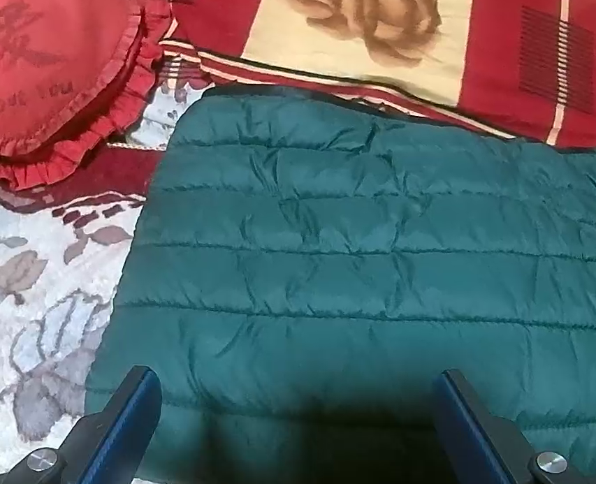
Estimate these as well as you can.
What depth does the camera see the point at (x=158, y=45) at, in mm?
518
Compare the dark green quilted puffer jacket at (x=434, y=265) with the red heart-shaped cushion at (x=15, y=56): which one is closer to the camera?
dark green quilted puffer jacket
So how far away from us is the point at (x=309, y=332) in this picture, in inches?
6.9
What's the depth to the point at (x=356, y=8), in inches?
19.4
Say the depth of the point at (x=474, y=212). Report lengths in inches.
8.5
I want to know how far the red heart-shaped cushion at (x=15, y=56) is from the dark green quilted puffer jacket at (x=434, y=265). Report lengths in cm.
52.9
